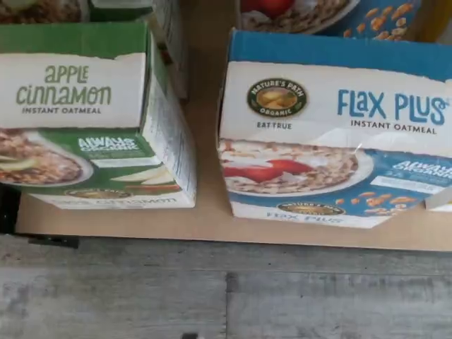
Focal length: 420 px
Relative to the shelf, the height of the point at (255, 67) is 203 mm.
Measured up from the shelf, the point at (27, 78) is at 201 mm.
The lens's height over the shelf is 400 mm.
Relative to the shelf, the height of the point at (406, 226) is 0 mm.
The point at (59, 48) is 200 mm above the shelf.
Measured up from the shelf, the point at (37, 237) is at 0 mm.
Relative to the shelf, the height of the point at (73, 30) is 199 mm.
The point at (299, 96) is 204 mm above the shelf.
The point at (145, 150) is 180 mm above the shelf.
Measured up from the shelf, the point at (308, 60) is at 203 mm.
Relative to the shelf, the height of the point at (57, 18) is 135 mm.
